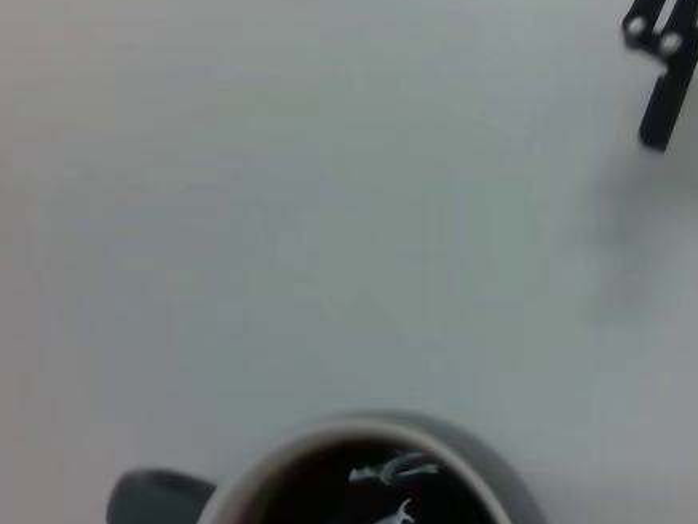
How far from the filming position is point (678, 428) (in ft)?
0.981

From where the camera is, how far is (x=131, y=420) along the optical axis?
334 mm

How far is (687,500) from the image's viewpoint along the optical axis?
0.964 feet

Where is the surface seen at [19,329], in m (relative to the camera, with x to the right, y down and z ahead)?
(-0.119, 0.025, 0.351)

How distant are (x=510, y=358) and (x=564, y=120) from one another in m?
0.082

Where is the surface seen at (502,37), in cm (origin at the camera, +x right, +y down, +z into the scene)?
(5.3, -7.8, 33.9)

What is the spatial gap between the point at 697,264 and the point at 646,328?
0.084 ft

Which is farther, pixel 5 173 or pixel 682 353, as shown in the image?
pixel 5 173

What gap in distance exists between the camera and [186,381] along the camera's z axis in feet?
1.094

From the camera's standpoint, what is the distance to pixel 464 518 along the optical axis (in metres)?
0.278

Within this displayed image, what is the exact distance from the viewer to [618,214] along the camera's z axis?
1.040ft

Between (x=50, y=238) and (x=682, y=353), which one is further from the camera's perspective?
(x=50, y=238)

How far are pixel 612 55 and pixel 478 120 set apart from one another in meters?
0.048

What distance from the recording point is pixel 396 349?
321 millimetres

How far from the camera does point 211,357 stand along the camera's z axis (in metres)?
0.333

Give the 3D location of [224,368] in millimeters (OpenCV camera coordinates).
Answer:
(-43, 36, 332)

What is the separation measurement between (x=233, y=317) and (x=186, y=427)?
4.1cm

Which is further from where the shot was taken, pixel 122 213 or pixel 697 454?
pixel 122 213

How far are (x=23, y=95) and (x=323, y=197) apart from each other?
0.129m

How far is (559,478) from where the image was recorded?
11.90 inches

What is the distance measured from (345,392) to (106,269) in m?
0.100
